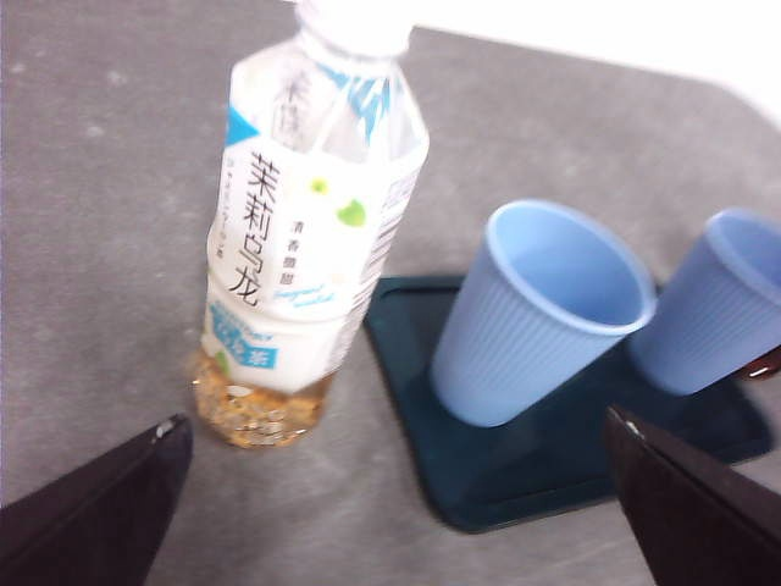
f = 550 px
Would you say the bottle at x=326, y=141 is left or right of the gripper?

left

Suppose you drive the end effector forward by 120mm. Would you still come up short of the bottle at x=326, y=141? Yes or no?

no

